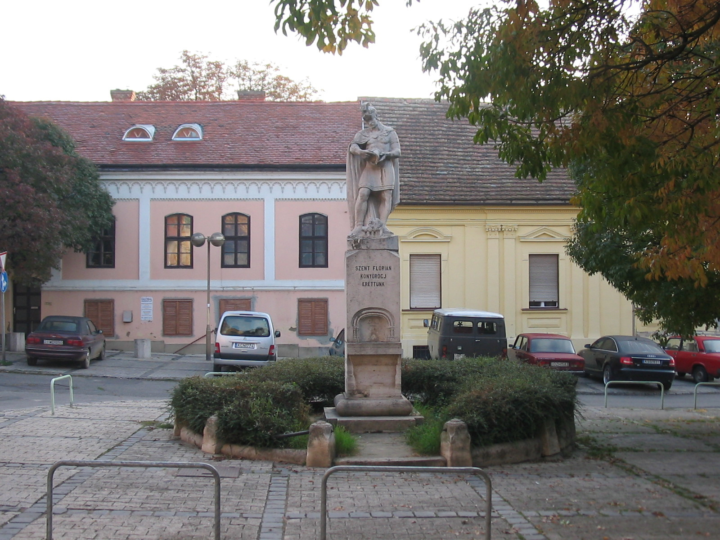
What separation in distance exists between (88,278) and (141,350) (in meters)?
4.65

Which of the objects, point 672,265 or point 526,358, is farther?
point 526,358

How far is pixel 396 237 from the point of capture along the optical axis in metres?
11.0

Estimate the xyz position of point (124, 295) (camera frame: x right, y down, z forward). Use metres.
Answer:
(-8.93, 0.98, 27.97)

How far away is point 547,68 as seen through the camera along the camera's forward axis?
25.8 ft

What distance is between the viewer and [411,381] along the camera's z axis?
12773 mm

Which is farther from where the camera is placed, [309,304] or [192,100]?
[192,100]

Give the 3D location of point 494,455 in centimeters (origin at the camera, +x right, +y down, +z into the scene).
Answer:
(164, 226, 900)

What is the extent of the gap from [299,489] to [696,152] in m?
5.50

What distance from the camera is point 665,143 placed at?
26.3 ft

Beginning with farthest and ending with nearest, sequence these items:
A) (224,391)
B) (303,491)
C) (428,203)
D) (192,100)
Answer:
(192,100), (428,203), (224,391), (303,491)

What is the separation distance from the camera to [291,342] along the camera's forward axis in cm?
2806

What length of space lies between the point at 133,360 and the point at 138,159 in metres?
8.19

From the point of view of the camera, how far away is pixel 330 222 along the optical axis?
2842 centimetres

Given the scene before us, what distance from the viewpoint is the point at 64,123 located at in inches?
1183

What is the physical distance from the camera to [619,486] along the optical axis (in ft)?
27.0

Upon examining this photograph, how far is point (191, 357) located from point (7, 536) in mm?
20350

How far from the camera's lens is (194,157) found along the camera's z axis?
93.2ft

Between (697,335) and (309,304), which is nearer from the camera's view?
(697,335)

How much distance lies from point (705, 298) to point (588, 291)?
16.2 meters

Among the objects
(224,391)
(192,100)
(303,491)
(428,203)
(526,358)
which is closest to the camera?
(303,491)

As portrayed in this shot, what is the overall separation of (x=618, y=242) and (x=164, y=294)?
1919cm

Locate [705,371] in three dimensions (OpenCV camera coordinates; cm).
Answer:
(1050, 307, 2242)
